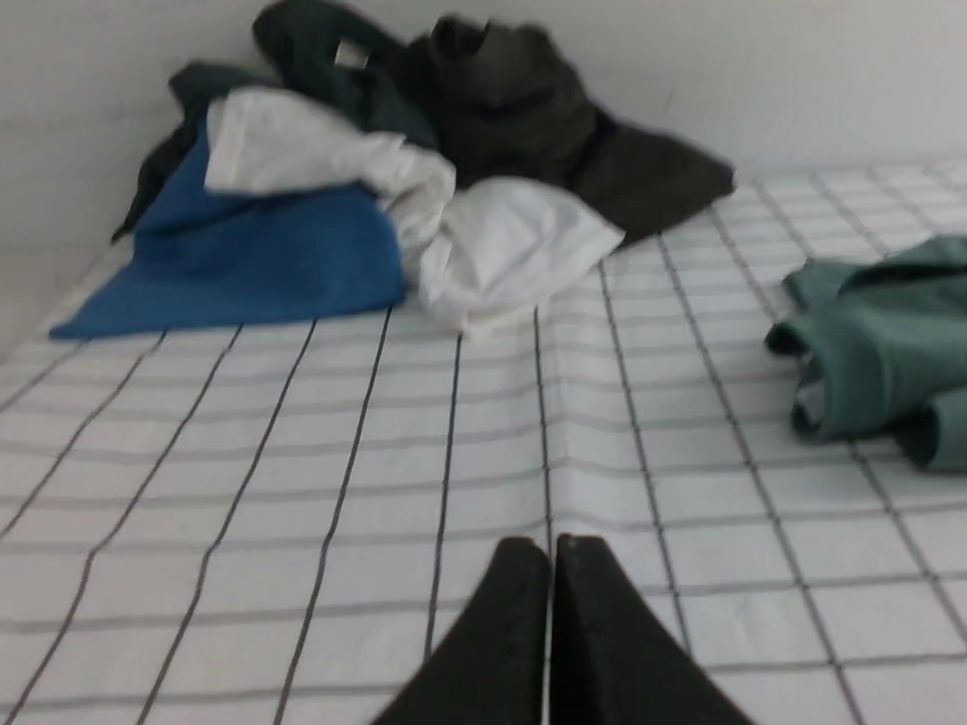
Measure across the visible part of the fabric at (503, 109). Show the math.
Physical size ~ 22.9 cm
Edges: (413, 43), (666, 229)
Apparent size = sqrt((666 - 413)**2 + (229 - 43)**2) = 314 px
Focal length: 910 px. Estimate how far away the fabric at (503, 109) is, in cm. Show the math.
Distance from the camera = focal length * physical size / apparent size = 910 * 22.9 / 314 = 66.4 cm
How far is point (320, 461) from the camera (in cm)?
44.2
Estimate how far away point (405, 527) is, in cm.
39.3
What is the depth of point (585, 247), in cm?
61.0
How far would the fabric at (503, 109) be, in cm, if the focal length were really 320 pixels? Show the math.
Distance from the camera = focal length * physical size / apparent size = 320 * 22.9 / 314 = 23.3 cm
